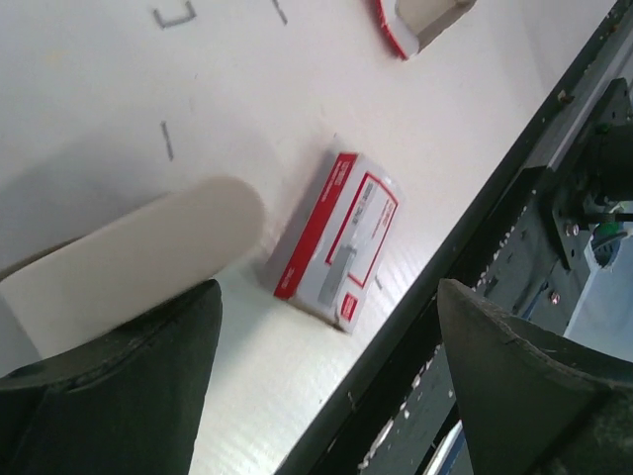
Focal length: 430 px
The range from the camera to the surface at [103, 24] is 131mm.
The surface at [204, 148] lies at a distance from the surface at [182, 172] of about 12mm.
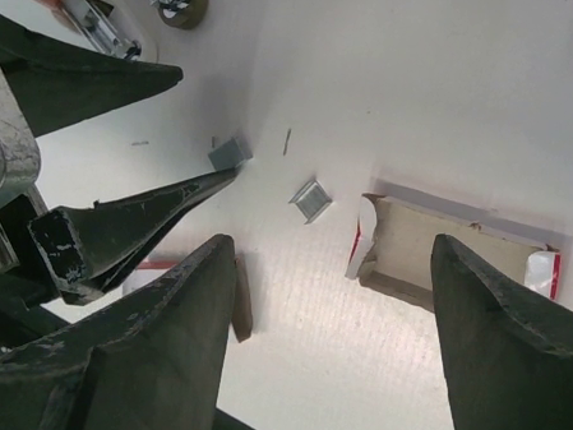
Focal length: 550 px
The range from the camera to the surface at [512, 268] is 200mm.
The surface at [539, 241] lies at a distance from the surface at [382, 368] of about 87mm.
